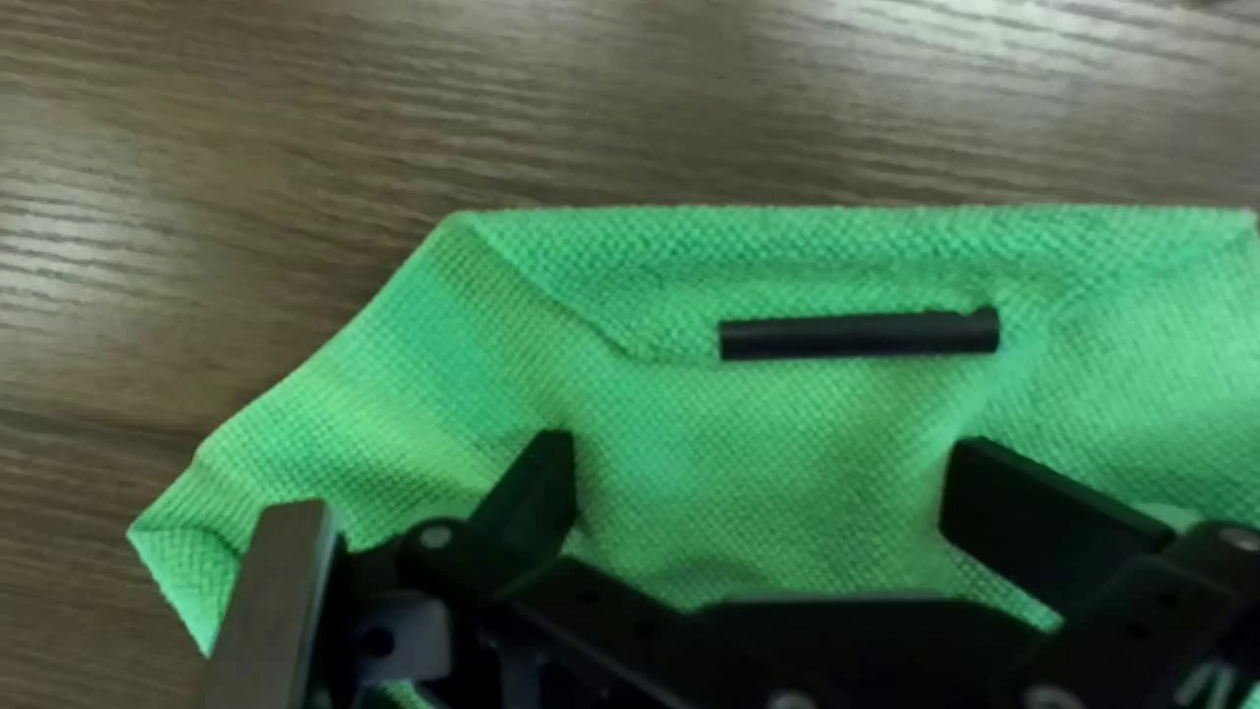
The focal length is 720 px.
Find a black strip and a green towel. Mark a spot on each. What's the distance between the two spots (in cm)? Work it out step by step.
Black strip: at (881, 333), depth ≈ 14.3 cm
Green towel: at (759, 464), depth ≈ 15.1 cm
Offset across the image ≈ 3.5 cm
Depth offset = 15.1 - 14.3 = 0.8 cm
Total distance = sqrt(offset across the image^2 + depth offset^2) = sqrt(3.5^2 + 0.8^2) = 3.6 cm
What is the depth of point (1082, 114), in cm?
14.5
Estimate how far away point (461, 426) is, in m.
0.15
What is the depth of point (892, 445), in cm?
14.6
